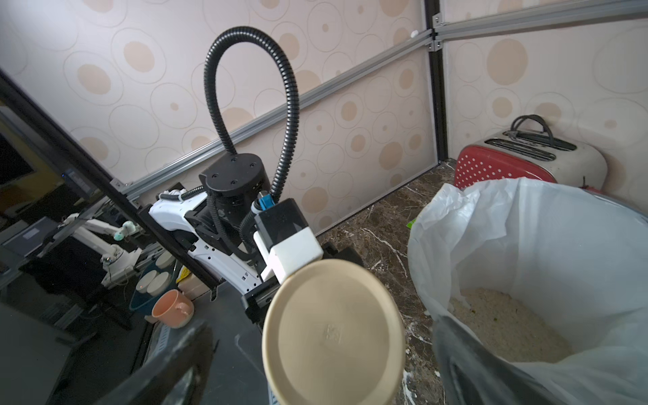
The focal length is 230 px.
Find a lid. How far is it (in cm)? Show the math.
Pixel: (333, 333)
Endpoints: (263, 331), (403, 331)
Size in pixels = 403 - 263 = 140 px
Physical size ≈ 7.7 cm
Distance from the camera = focal length · physical size / size in pixels = 230 · 7.7 / 140 = 12.7 cm
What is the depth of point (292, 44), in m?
0.611
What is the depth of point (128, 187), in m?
0.609
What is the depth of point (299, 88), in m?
0.669
